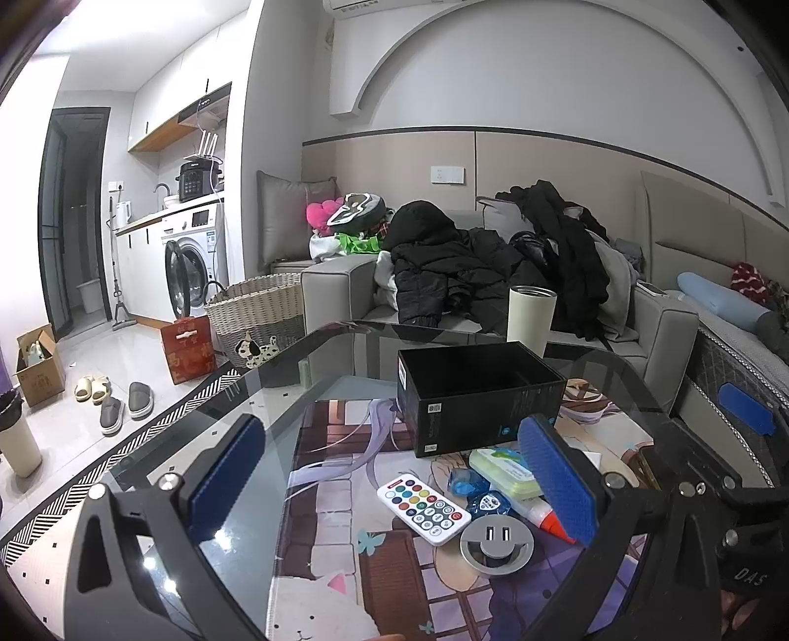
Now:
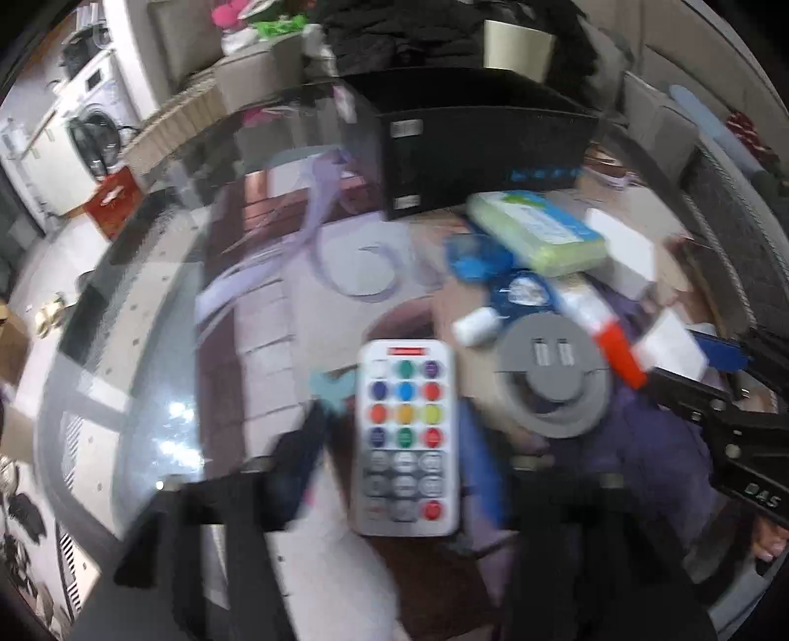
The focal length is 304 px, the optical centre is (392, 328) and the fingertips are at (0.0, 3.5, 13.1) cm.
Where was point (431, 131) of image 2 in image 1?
[450, 409]
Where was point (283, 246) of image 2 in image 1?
[352, 460]
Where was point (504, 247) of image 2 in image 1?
[486, 479]
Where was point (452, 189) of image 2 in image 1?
[460, 441]
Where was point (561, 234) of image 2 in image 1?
[526, 475]
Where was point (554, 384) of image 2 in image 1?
[494, 549]
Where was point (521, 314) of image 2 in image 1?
[484, 514]
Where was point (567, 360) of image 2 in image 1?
[508, 538]
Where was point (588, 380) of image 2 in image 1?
[520, 548]
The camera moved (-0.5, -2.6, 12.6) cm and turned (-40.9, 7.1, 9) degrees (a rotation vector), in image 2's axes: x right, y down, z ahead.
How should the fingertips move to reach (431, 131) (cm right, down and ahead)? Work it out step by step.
Match in image 1: (450, 409)
Lens distortion: too large to triangulate
Estimated depth: about 13.7 cm
Right of the camera: about 2.1 cm
Down from the camera: about -10.5 cm
Offset = (right, down, depth) - fingertips = (2.1, -10.5, 13.7) - (0.0, 3.5, 13.1) = (2.1, -14.0, 0.6) cm
Is that point where the fingertips would close? no
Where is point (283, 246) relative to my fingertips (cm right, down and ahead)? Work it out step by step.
Match in image 1: (352, 460)
Lens distortion: too large to triangulate
Estimated depth: about 18.1 cm
Right of the camera: about -6.9 cm
Down from the camera: about -5.2 cm
Offset = (right, down, depth) - fingertips = (-6.9, -5.2, 18.1) - (0.0, 3.5, 13.1) = (-6.9, -8.7, 5.0) cm
Is that point where the fingertips would close? no
